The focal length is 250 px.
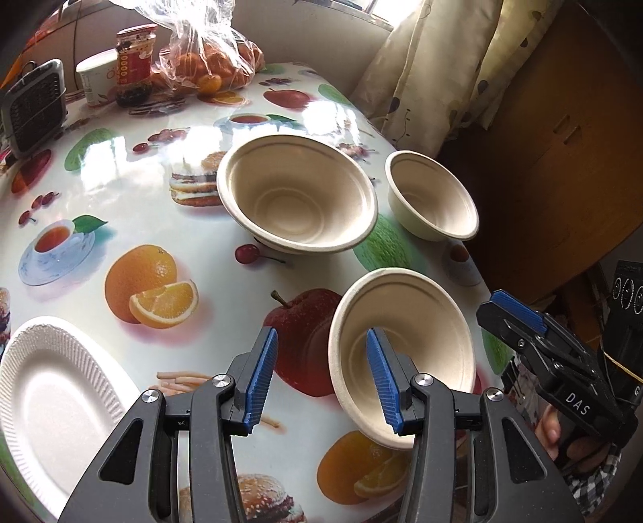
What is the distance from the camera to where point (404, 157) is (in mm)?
267

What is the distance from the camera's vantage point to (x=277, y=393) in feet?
0.505

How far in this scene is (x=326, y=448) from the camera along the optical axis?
14.4cm

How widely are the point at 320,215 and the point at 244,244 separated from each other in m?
0.078

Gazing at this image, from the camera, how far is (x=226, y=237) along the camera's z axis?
0.195m

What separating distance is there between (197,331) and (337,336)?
9.7 centimetres

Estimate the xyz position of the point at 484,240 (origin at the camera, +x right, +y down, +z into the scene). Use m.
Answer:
(0.625, -0.114, 0.790)

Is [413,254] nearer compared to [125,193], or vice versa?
[125,193]

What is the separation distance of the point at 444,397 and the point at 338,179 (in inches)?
8.10

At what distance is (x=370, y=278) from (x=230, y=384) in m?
0.116

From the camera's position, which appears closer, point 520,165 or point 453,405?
point 453,405

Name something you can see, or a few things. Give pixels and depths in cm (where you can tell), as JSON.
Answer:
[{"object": "wide bowl", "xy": [297, 193], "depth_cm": 23.5}, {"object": "white cup", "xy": [95, 78]}, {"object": "small grey heater", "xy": [34, 104]}, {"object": "red-labelled jar", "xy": [134, 60]}]

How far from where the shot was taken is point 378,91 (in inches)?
22.36

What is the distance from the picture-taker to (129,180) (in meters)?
0.182

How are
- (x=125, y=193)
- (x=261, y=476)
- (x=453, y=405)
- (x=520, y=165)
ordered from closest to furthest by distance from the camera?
(x=453, y=405), (x=261, y=476), (x=125, y=193), (x=520, y=165)

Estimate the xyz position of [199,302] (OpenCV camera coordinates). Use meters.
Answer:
(-0.087, 0.023, 0.163)

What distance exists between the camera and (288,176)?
0.742 feet

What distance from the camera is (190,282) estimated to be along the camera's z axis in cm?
16.7
